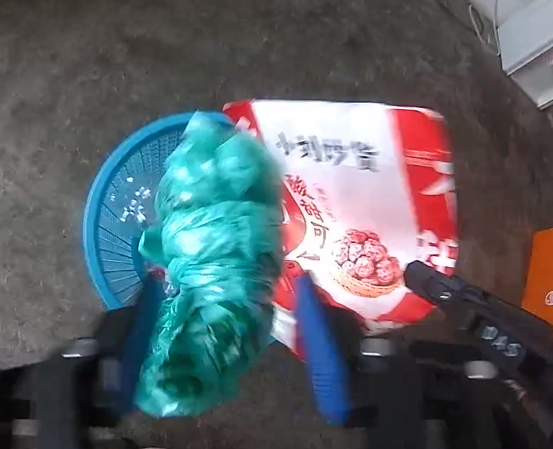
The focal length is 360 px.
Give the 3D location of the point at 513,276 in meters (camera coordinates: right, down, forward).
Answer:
(0.657, 0.156, 0.831)

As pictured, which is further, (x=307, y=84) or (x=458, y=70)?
(x=458, y=70)

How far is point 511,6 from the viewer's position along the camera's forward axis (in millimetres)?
933

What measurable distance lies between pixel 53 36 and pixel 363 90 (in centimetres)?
63.7

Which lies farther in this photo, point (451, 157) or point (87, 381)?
point (451, 157)

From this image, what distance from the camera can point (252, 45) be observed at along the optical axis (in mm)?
641

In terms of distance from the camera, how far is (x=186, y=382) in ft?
0.336

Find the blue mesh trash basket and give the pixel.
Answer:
(116, 223)

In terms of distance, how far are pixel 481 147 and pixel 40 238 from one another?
1017 mm

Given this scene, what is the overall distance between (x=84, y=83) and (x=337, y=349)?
2.019ft

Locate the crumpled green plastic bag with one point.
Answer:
(210, 264)

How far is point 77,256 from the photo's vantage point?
488 mm

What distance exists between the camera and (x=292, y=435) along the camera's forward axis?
1.851 feet

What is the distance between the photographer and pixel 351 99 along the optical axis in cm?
70.2

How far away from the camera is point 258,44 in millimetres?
646

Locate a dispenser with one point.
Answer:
(545,47)

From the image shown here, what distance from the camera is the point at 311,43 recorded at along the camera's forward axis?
691 mm

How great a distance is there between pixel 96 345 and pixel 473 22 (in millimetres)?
1364

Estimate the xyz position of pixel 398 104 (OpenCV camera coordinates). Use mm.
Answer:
(280, -263, 749)

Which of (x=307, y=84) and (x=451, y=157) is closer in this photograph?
(x=307, y=84)
